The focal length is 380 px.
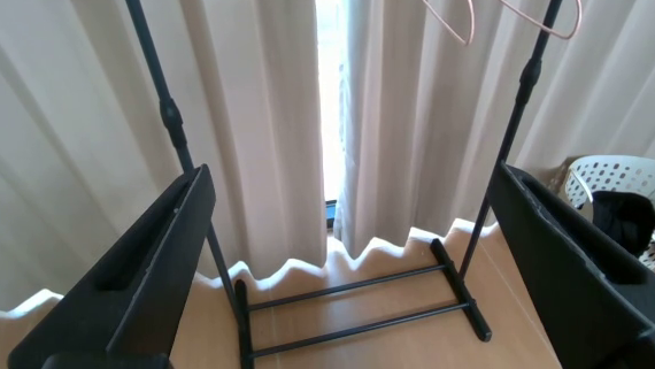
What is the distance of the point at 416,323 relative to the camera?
1.236 meters

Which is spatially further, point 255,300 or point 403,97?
point 255,300

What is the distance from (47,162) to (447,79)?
106.4cm

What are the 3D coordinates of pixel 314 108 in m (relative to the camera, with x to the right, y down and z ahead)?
(-0.033, -0.193, 0.964)

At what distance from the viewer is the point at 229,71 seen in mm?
851

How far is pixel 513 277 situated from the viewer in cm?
135.1

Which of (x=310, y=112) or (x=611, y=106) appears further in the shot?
(x=611, y=106)

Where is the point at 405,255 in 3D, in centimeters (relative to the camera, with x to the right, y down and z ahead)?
(29.9, 27.4, 144.5)

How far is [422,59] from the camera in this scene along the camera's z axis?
92.6 cm

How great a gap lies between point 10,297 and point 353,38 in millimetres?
1390

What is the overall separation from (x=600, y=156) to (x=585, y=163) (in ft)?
0.175

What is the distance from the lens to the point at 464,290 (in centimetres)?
128.3

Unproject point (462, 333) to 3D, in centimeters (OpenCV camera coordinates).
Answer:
(43.6, 48.3, 120.2)

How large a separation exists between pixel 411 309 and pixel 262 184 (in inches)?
26.04

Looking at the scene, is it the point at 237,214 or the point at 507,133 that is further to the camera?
the point at 237,214

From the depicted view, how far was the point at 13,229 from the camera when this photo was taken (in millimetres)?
1063

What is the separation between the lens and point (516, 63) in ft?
3.498

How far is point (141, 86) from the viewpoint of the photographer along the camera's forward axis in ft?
2.803

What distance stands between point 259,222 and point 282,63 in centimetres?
50.8

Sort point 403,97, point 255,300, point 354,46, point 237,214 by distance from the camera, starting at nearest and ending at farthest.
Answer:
point 354,46 < point 403,97 < point 237,214 < point 255,300

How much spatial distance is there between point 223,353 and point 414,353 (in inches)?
23.78

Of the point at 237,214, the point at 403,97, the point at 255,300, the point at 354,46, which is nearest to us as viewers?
the point at 354,46

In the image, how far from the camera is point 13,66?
2.449ft
